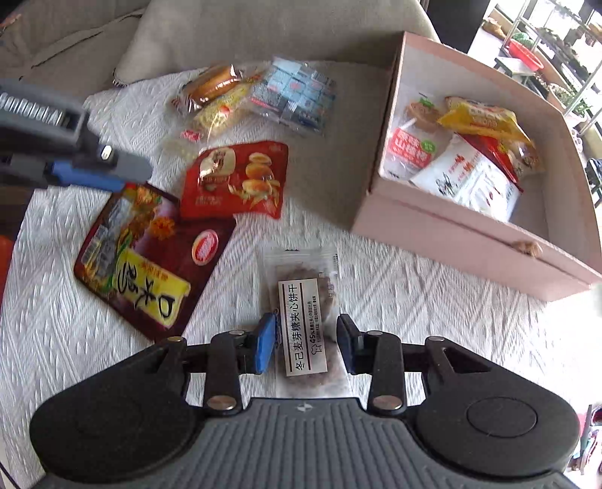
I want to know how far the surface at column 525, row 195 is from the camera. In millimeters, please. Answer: 215 mm
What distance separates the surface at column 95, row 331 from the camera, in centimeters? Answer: 16.6 cm
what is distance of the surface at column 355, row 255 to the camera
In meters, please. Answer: 0.191 m
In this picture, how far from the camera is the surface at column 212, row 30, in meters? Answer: 0.209 m
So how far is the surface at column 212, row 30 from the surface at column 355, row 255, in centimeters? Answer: 26.8 cm
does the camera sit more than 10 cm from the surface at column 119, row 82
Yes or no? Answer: yes
